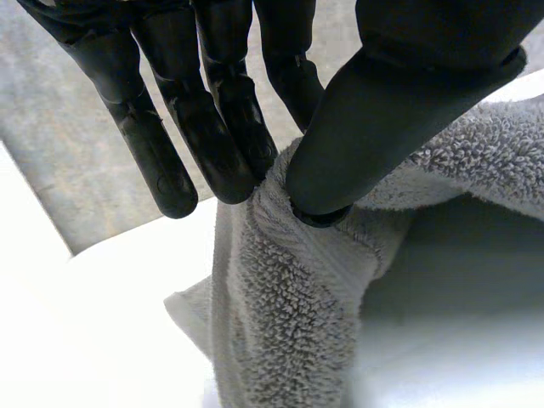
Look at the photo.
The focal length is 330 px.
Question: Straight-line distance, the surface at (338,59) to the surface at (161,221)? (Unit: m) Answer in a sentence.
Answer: The vector from the surface at (338,59) to the surface at (161,221) has a length of 0.485 metres.

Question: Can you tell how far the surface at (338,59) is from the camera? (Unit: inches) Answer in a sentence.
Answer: The camera is separated from the surface at (338,59) by 26.6 inches.

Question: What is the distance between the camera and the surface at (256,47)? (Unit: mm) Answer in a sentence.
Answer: Measured from the camera, the surface at (256,47) is 636 millimetres away.

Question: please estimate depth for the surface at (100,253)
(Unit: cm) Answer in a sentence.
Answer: The distance between the lens and the surface at (100,253) is 60.6 centimetres.

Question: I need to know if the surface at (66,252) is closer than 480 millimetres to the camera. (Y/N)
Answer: N

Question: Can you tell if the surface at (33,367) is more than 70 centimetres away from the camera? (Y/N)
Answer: N

